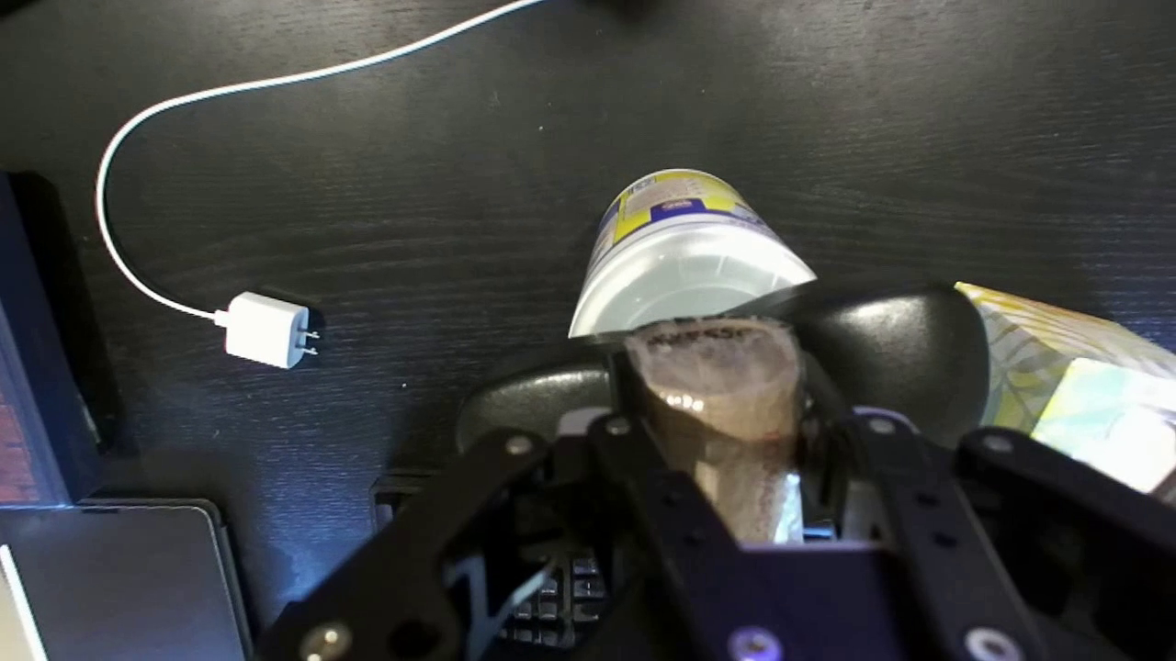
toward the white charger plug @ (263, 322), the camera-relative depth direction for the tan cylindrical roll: farther
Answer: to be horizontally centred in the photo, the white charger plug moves right.
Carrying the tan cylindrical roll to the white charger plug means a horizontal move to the left in the frame.
